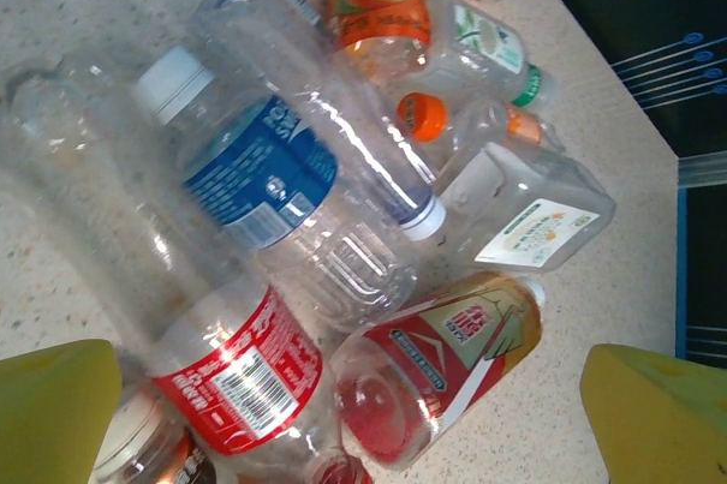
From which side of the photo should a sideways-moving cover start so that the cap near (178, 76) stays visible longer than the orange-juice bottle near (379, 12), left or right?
Right.
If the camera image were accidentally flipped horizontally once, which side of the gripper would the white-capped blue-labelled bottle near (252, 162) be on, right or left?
Right.
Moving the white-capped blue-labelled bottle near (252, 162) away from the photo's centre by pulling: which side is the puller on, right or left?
Left.
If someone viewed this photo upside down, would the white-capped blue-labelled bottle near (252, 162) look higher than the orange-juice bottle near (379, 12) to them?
Yes.
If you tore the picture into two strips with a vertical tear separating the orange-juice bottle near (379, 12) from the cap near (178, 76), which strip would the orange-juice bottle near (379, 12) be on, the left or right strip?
Right.
